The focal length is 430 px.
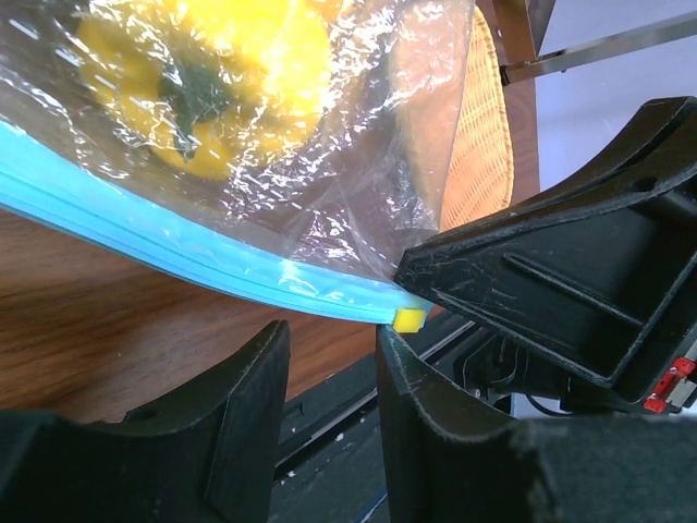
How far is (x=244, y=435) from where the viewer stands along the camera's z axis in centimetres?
8.6

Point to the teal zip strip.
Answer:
(163,234)

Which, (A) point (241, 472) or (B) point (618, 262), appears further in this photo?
(B) point (618, 262)

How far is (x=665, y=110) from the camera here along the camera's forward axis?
0.149 meters

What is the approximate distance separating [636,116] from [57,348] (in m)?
0.227

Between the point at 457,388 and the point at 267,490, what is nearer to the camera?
the point at 457,388

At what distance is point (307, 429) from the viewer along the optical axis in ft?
0.792

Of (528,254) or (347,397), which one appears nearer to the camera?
(528,254)

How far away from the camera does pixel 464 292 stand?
0.469 ft

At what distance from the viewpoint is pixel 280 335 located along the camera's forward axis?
13.2 centimetres

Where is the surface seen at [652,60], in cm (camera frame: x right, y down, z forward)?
(40.0, -27.5, 56.4)

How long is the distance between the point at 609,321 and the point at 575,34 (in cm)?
62.9

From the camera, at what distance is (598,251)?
139 mm

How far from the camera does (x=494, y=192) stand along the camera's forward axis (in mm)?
423

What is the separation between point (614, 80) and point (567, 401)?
471mm

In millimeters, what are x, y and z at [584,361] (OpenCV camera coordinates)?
(79, 33, 146)

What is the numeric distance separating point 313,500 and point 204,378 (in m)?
0.179

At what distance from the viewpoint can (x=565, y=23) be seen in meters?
0.616
